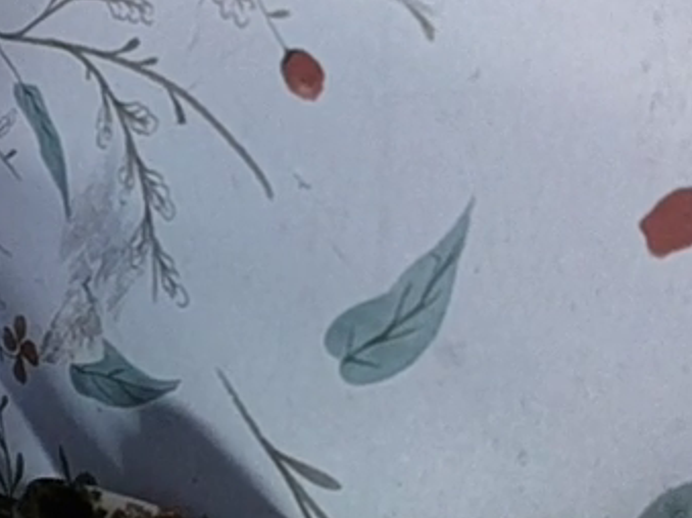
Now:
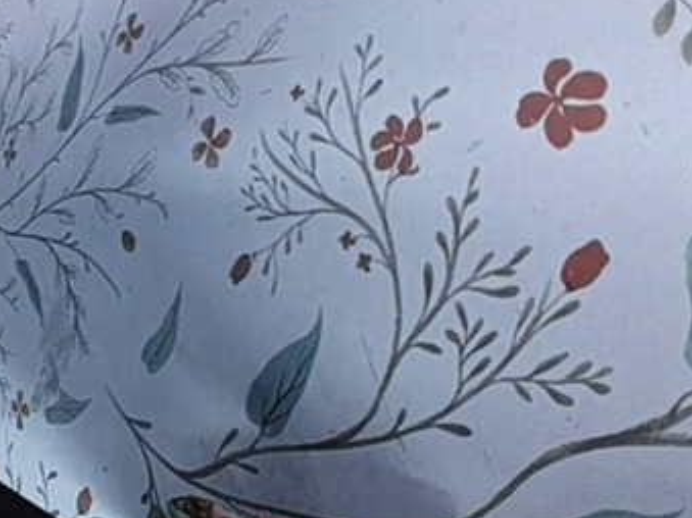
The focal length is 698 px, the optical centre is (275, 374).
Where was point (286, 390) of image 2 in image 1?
out of view
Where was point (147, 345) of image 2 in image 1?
[347, 319]
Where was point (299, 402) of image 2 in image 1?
out of view
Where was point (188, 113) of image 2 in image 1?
out of view
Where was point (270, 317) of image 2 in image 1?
out of view
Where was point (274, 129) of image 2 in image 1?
out of view
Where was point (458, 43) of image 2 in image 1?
out of view
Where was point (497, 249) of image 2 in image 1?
out of view
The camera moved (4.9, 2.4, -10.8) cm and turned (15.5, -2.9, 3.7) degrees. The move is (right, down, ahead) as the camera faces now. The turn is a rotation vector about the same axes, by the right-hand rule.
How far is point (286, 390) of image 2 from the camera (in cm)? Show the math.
In image 1: out of view, so can't triangulate
Depth ≈ 15.6 cm
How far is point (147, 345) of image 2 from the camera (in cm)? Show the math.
In image 1: (347, 319)
Lens distortion: small
With the camera's turn undone = (347, 319) rotated by (-15.5, 2.9, -3.7) degrees = (387, 504)
Disparity in x = 387 − 147 = 240 px
Pixels from centre = 387 − 275 = 112 px
Depth = (focal length × move right − pixels from centre × move ahead) ÷ disparity = (698 × 4.9 − 112 × (-10.8)) ÷ 240 = (3420.2 − (-1209.6)) ÷ 240 = 4629.8 ÷ 240 = 19.3 cm
